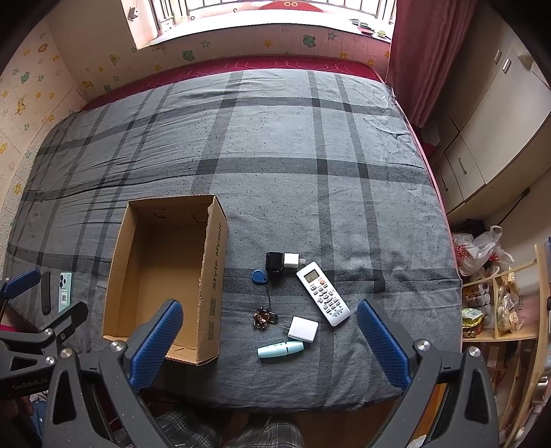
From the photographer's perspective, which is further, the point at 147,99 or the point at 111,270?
the point at 147,99

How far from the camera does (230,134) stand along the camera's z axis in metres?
0.582

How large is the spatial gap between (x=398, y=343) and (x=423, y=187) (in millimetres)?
601

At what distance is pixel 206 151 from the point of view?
0.563m

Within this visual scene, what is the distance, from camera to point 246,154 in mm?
551

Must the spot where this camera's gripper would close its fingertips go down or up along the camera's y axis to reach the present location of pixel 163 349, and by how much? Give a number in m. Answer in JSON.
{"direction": "down", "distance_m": 0.023}

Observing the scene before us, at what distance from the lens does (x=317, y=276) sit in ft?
1.384

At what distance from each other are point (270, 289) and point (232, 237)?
5.69 inches

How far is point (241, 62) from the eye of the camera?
82.5 cm

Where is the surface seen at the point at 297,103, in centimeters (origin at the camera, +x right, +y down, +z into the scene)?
(8.8, -47.2, 62.4)

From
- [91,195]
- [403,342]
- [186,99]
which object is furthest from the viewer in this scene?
[186,99]

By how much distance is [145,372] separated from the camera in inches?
2.75

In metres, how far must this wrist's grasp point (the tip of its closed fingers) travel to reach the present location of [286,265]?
0.301

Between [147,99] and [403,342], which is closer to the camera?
[403,342]

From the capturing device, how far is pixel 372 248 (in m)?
0.443

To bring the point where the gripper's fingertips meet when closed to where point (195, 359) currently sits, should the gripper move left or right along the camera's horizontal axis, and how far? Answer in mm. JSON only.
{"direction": "left", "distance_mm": 128}

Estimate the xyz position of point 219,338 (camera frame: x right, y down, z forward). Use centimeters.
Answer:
(-10.5, 20.2, 38.8)

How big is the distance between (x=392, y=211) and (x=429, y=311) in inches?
10.45

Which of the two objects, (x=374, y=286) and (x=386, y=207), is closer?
(x=374, y=286)

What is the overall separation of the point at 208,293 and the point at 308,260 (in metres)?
0.216

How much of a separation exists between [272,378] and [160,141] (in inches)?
29.95

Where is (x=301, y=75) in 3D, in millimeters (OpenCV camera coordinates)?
(123, -674, 675)

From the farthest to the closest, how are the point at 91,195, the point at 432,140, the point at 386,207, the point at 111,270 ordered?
the point at 432,140
the point at 91,195
the point at 386,207
the point at 111,270

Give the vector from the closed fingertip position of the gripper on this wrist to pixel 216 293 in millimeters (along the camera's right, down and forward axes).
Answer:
(-105, 64, 247)

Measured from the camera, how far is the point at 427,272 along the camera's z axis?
1.330ft

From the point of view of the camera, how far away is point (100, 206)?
1.712ft

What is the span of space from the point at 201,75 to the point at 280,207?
0.890 meters
